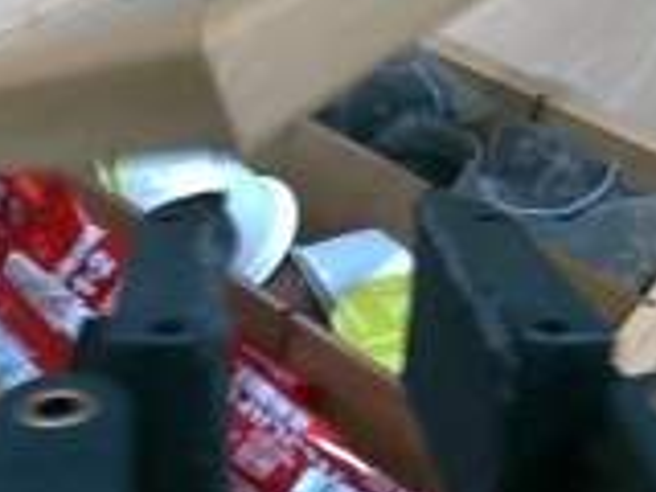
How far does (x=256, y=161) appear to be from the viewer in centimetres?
31.2

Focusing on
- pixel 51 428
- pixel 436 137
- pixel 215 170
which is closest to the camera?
pixel 51 428

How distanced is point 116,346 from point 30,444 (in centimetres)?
1.3

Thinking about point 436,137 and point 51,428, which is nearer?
point 51,428

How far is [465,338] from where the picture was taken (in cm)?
8.8

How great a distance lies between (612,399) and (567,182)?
22.7 centimetres

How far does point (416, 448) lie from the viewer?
22.3 centimetres

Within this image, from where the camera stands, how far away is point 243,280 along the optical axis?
237mm

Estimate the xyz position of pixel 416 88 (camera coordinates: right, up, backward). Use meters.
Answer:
(0.030, 0.054, -0.313)

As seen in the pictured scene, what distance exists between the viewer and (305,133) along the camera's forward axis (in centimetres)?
29.7

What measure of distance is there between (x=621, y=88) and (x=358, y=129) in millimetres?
218

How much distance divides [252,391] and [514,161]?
12.7 cm

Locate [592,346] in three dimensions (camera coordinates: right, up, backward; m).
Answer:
(0.023, -0.009, -0.079)

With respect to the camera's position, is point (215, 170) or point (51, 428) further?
point (215, 170)

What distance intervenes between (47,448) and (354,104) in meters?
0.255

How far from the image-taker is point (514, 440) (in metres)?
0.080

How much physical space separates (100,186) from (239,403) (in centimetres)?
8.0

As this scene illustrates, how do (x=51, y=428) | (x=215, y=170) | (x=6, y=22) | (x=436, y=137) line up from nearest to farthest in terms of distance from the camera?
(x=51, y=428) → (x=215, y=170) → (x=436, y=137) → (x=6, y=22)

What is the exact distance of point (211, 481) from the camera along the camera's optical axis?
82 millimetres

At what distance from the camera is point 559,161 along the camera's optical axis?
29.5 cm

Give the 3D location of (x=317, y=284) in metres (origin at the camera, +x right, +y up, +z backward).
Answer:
(-0.003, -0.012, -0.260)

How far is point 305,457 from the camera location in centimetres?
22.1

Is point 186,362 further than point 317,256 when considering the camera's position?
No
